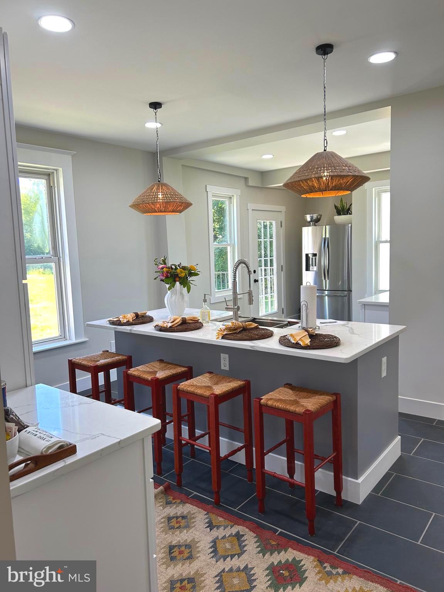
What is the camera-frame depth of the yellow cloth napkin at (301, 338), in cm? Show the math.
Edge pixels: (287, 336), (315, 334)
True span across the line of sight ≈ 15.8 cm
Span in the image = √((315 − 287)² + (336 − 334)²) = 28 px
Focal length ≈ 430 px
Depth = focal length × true span / span in the image = 430 × 15.8 / 28 = 242.6 cm
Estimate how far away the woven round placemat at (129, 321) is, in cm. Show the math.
Edge pixels: (108, 322), (153, 317)
True span across the line of sight ≈ 35.5 cm
Span in the image = √((153 − 108)² + (322 − 317)²) = 45 px
Depth = focal length × true span / span in the image = 430 × 35.5 / 45 = 339.2 cm
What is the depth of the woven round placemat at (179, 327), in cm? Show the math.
Edge pixels: (154, 329), (203, 325)
True span across the line of sight ≈ 34.5 cm
Span in the image = √((203 − 154)² + (329 − 325)²) = 49 px
Depth = focal length × true span / span in the image = 430 × 34.5 / 49 = 302.8 cm
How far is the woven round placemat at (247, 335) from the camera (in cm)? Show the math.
Edge pixels: (222, 337), (273, 332)
True span across the line of sight ≈ 32.6 cm
Span in the image = √((273 − 222)² + (337 − 332)²) = 51 px
Depth = focal length × true span / span in the image = 430 × 32.6 / 51 = 274.9 cm
